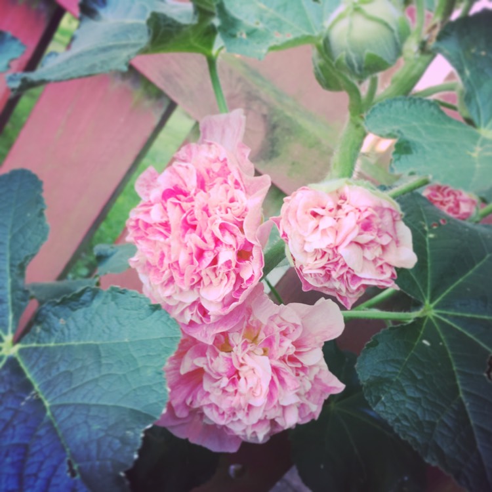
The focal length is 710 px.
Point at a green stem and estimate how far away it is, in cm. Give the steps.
Pixel: (380, 315)
Edge pixels: (342, 313), (421, 315)
Span in the image = √((421 − 342)² + (315 − 313)²) = 79 px
Actual span ≈ 4.0 cm
Depth = focal length × actual span ÷ span in the image = 710 × 4.0 ÷ 79 = 35.9 cm
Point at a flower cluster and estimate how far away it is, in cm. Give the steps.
Pixel: (226, 296)
Edge pixels: (242, 115), (247, 441)
Span in the image = √((247 − 242)² + (441 − 115)²) = 326 px
Actual span ≈ 14.5 cm
Depth = focal length × actual span ÷ span in the image = 710 × 14.5 ÷ 326 = 31.6 cm
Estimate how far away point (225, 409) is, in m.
0.318
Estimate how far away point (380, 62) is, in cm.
32.8
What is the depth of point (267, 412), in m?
0.315
